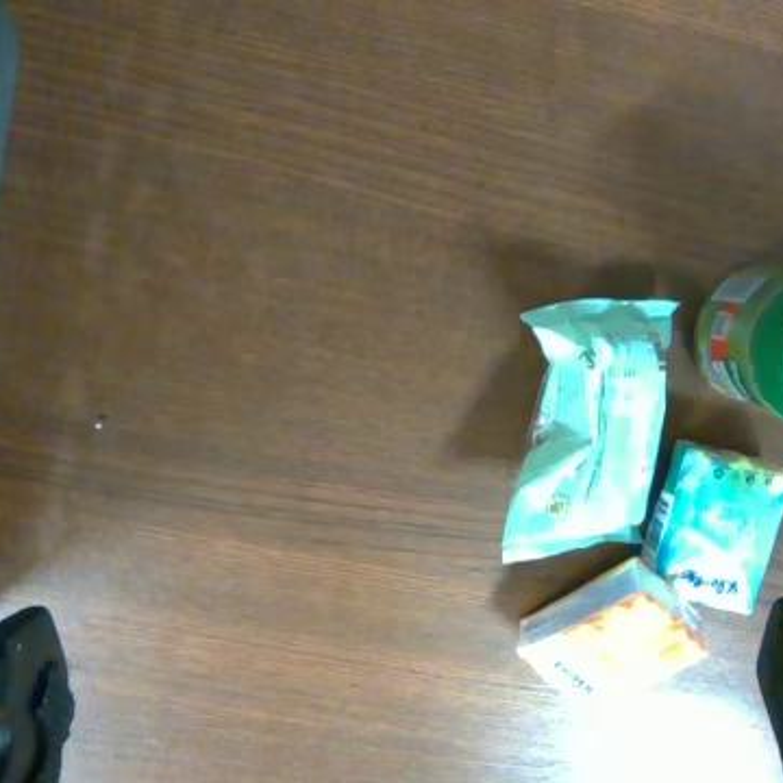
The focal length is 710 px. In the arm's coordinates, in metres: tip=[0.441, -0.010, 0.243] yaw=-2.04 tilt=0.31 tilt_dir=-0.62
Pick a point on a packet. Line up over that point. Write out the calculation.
Packet: at (577, 510)
Where the gripper would land: (391, 385)
Error right in the picture ~ 0.083 m
Error up in the picture ~ -0.050 m
Picture right, in the arm's axes = (cos(yaw), sin(yaw)) = (cos(-2.04), sin(-2.04)) = (-0.452, -0.892)
Picture up, in the arm's axes = (-sin(yaw), cos(yaw)) = (0.892, -0.452)
Move = error right * picture right + error up * picture up = 0.083 * (-0.452, -0.892) + (-0.050) * (0.892, -0.452) = (-0.082, -0.051) m
Goal = tip + move = (0.441, -0.010) + (-0.082, -0.051) = (0.359, -0.061) m
Distance to move = sqrt((-0.082)**2 + (-0.051)**2) = 0.097 m
Lined up before the move (within 0.02 m)? 0.097 >= 0.02, so no
